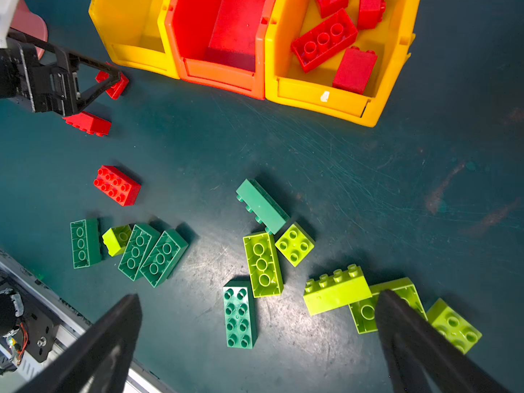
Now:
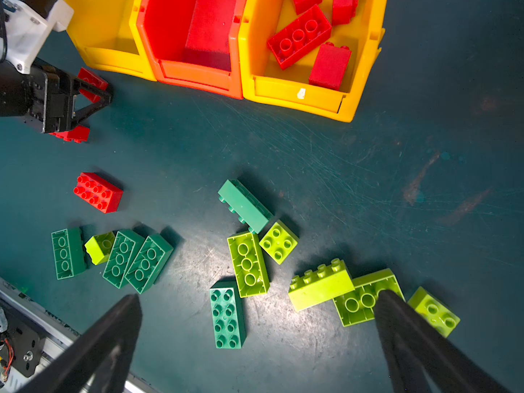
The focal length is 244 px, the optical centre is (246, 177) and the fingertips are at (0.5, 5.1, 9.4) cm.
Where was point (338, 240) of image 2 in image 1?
[356, 246]
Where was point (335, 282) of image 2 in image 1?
[351, 288]
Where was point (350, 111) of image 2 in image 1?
[374, 115]
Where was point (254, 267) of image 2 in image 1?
[269, 268]
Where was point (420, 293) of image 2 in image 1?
[439, 304]
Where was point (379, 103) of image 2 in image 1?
[403, 109]
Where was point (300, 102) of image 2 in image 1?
[323, 105]
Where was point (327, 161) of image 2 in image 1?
[347, 166]
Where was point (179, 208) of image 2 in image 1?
[196, 205]
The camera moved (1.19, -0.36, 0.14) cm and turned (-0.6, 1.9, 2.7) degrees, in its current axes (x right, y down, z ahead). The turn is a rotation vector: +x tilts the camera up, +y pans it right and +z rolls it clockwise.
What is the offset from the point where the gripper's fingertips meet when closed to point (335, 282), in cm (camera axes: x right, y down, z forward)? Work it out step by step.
Same point in image 1: (351, 288)
Lens distortion: small
With the camera's turn undone = (351, 288) rotated by (0.6, -1.9, -2.7) degrees = (346, 279)
Parallax in x = 346 - 335 = 11 px
Pixels from centre = 346 - 246 = 100 px
Depth = (focal length * move right - pixels from centre * move ahead) / parallax = (244 * 1.19 - 100 * 0.14) / 11 = (290.36 - 14) / 11 = 276.36 / 11 = 25.1 cm
Right of the camera ~ 9.2 cm
Down from the camera ~ 10.1 cm
From the fingertips = (right, down, depth) - fingertips = (9.2, 10.1, 25.1) - (0.5, 5.1, 9.4) = (8.7, 5.0, 15.7) cm
Between the fingers? no
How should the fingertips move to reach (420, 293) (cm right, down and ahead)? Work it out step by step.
Same point in image 1: (439, 304)
Lens distortion: small
With the camera's turn undone = (439, 304) rotated by (0.6, -1.9, -2.7) degrees = (431, 289)
Parallax in x = 431 - 420 = 11 px
Pixels from centre = 431 - 246 = 185 px
Depth = (focal length * move right - pixels from centre * move ahead) / parallax = (244 * 1.19 - 185 * 0.14) / 11 = (290.36 - 25.9) / 11 = 264.46 / 11 = 24.0 cm
Right of the camera ~ 17.1 cm
Down from the camera ~ 10.7 cm
From the fingertips = (right, down, depth) - fingertips = (17.1, 10.7, 24.0) - (0.5, 5.1, 9.4) = (16.6, 5.6, 14.6) cm
Between the fingers? no
